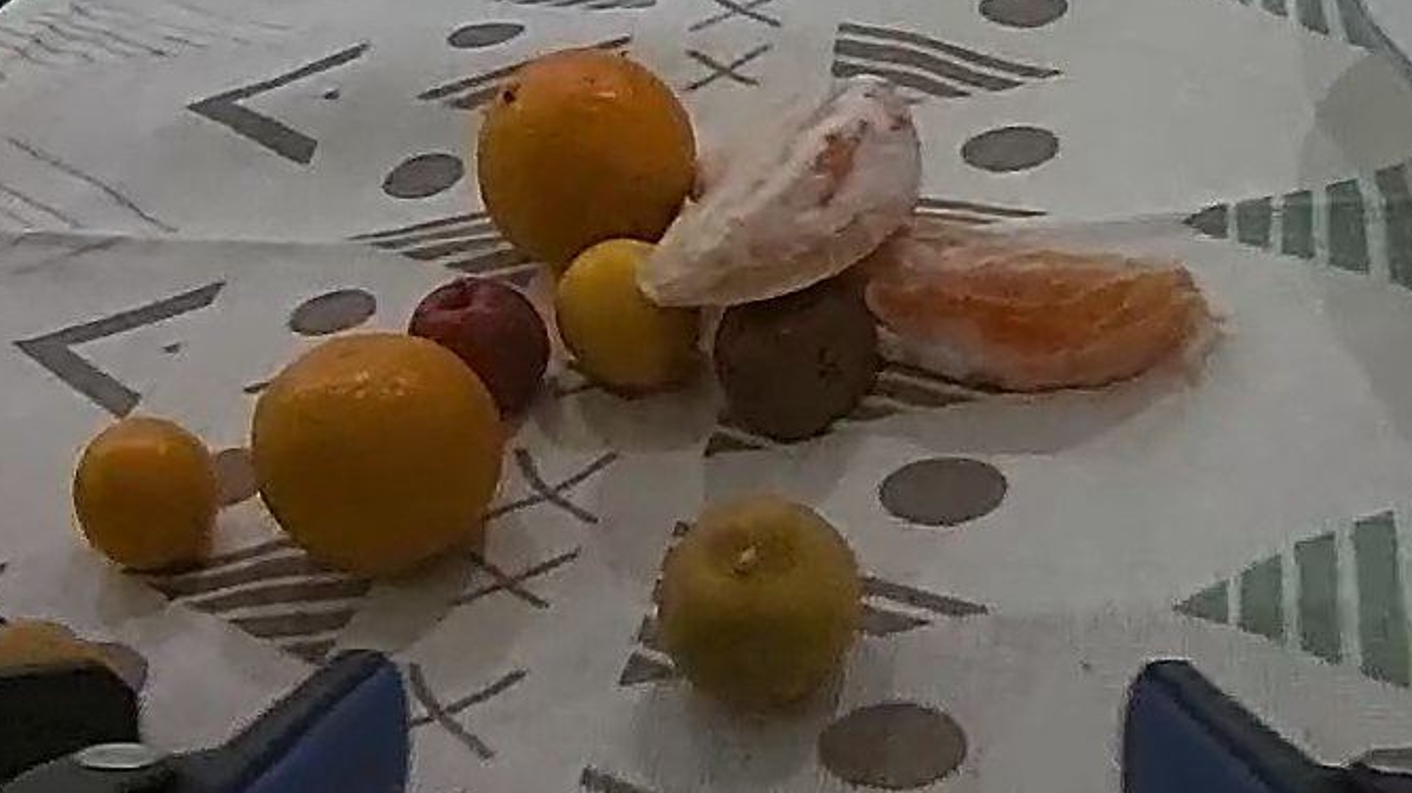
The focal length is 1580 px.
> Toward the peeled orange segment at (x=1002, y=314): must the small yellow fruit at (x=626, y=343) shift left or right in the frame?
A. right
B. left
A
> Does the peeled orange segment at (x=1002, y=314) measure less than 5 centimetres in width?
A. No
B. Yes
B
